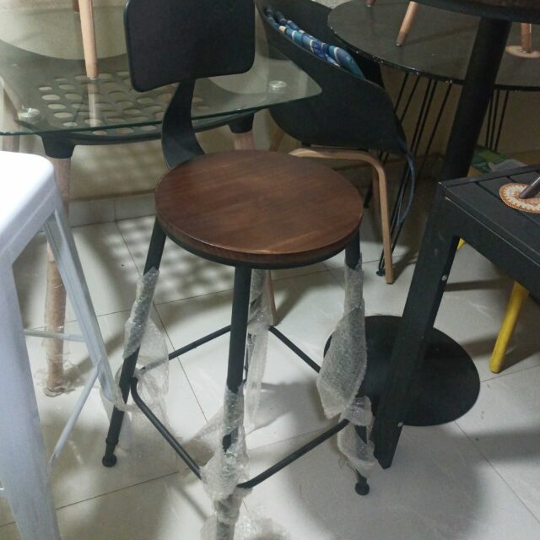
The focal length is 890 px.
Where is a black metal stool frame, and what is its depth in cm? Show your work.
Pixel: (231, 372)
Edges: (112, 466), (358, 233)
Apparent size = √((358 − 112)² + (466 − 233)²) = 339 px
Actual size ≈ 63.7 cm
Depth = focal length × actual size ÷ apparent size = 890 × 63.7 ÷ 339 = 167.2 cm
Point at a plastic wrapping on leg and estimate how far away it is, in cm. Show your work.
Pixel: (348, 376)
Edges: (347, 267), (352, 466)
Apparent size = √((352 − 347)² + (466 − 267)²) = 199 px
Actual size ≈ 39.7 cm
Depth = focal length × actual size ÷ apparent size = 890 × 39.7 ÷ 199 = 177.6 cm
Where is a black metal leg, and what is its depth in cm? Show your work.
Pixel: (414, 332)
Edges: (381, 463), (440, 187)
Apparent size = √((440 − 381)² + (463 − 187)²) = 282 px
Actual size ≈ 56.4 cm
Depth = focal length × actual size ÷ apparent size = 890 × 56.4 ÷ 282 = 178.0 cm
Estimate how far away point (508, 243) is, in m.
1.51
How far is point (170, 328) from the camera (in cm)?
236.7
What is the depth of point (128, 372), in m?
1.80
